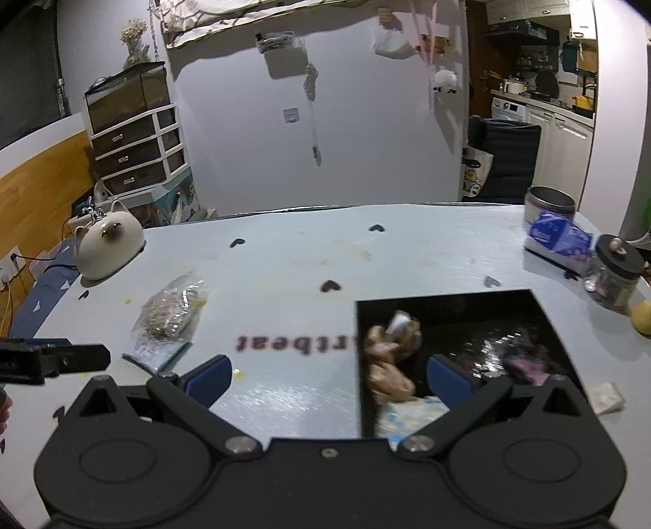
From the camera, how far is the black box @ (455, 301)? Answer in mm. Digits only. 301
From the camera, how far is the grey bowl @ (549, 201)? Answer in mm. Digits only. 486
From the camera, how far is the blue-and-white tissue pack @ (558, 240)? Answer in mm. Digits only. 398
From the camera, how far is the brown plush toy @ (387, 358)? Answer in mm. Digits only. 267
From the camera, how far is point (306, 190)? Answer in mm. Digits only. 1235
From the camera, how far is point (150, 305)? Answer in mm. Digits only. 391
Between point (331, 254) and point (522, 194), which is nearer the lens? point (331, 254)
